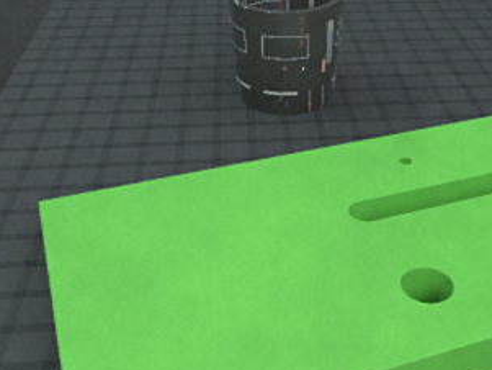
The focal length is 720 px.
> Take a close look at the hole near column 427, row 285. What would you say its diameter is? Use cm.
2
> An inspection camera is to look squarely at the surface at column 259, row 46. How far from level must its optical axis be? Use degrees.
2
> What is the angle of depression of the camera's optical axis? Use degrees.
34
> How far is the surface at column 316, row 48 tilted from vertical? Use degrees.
2
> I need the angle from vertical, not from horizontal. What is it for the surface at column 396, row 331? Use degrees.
90
